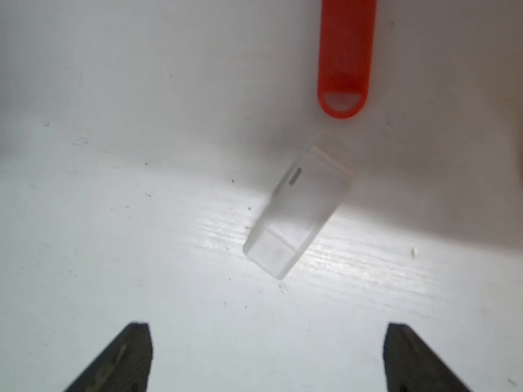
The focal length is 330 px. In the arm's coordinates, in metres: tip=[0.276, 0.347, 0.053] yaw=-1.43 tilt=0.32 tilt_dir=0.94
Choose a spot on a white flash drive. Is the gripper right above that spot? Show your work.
White flash drive: pixel (296, 213)
Going straight down, the gripper lands at: (283, 261)
Error right in the picture ≈ 0.005 m
Error up in the picture ≈ 0.021 m
Picture right, in the arm's axes = (cos(yaw), sin(yaw)) = (cos(-1.43), sin(-1.43)) = (0.140, -0.990)
Picture up, in the arm's axes = (-sin(yaw), cos(yaw)) = (0.990, 0.140)
Move = error right × picture right + error up × picture up = 0.005 × (0.140, -0.990) + 0.021 × (0.990, 0.140) = (0.021, -0.002) m
Goal = tip + move = (0.276, 0.347) + (0.021, -0.002) = (0.297, 0.345) m
Length of the move = √(0.021² + (-0.002)²) = 0.021 m
Lined up (within 0.02 m)? 0.021 ≥ 0.02, so no
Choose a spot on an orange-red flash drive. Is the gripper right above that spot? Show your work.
Orange-red flash drive: pixel (347, 3)
Going straight down, the gripper lands at: (283, 261)
Error right in the picture ≈ 0.020 m
Error up in the picture ≈ 0.090 m
Picture right, in the arm's axes = (cos(yaw), sin(yaw)) = (cos(-1.43), sin(-1.43)) = (0.140, -0.990)
Picture up, in the arm's axes = (-sin(yaw), cos(yaw)) = (0.990, 0.140)
Move = error right × picture right + error up × picture up = 0.020 × (0.140, -0.990) + 0.090 × (0.990, 0.140) = (0.092, -0.007) m
Goal = tip + move = (0.276, 0.347) + (0.092, -0.007) = (0.368, 0.340) m
Length of the move = √(0.092² + (-0.007)²) = 0.092 m
Lined up (within 0.02 m)? 0.092 ≥ 0.02, so no
